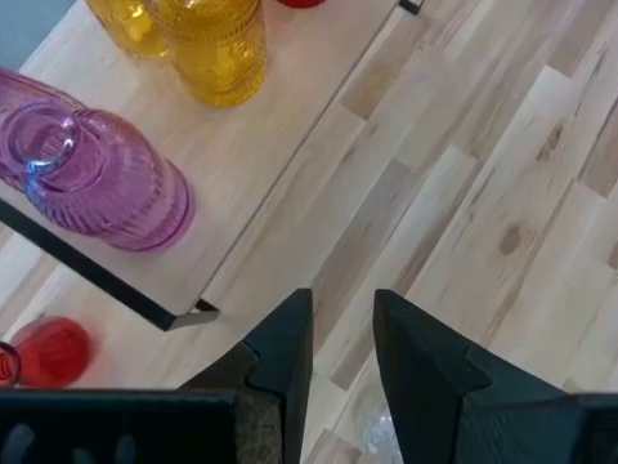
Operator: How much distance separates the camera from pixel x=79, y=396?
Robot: approximately 0.036 m
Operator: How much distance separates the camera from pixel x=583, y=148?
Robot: approximately 0.458 m
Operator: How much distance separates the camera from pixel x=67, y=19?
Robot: approximately 0.301 m
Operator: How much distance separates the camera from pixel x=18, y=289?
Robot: approximately 0.411 m
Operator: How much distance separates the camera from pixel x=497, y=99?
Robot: approximately 0.464 m
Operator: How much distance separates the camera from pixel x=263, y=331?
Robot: approximately 0.079 m
